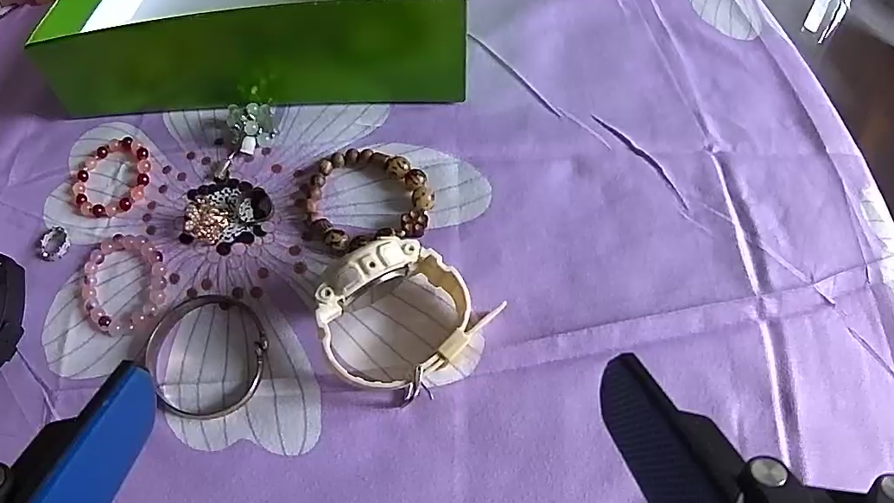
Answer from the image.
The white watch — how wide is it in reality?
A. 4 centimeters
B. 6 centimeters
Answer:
B
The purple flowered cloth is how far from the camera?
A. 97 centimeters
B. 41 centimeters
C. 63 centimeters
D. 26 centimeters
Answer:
D
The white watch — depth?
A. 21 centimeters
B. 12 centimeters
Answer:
A
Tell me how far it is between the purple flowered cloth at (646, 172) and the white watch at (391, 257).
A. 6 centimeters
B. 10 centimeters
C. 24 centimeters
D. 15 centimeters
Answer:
D
